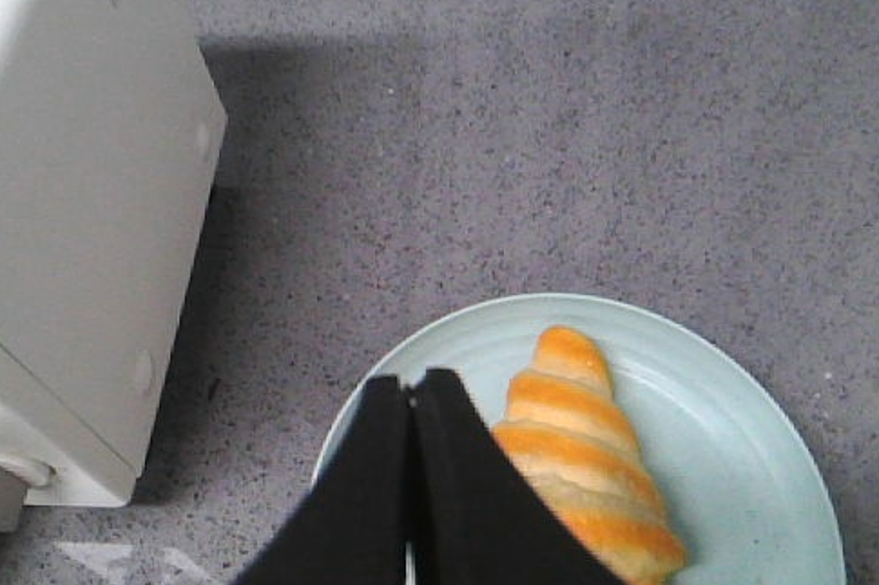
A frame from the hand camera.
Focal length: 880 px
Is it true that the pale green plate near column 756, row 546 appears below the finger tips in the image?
Yes
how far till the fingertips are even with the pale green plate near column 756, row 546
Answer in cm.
Roughly 17.7 cm
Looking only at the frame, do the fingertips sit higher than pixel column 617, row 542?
Yes
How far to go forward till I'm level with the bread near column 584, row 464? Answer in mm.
Roughly 173 mm
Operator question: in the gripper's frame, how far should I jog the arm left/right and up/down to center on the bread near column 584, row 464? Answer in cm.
6.3 cm right, 13.5 cm down
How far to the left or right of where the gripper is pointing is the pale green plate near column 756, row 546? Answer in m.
0.133 m right
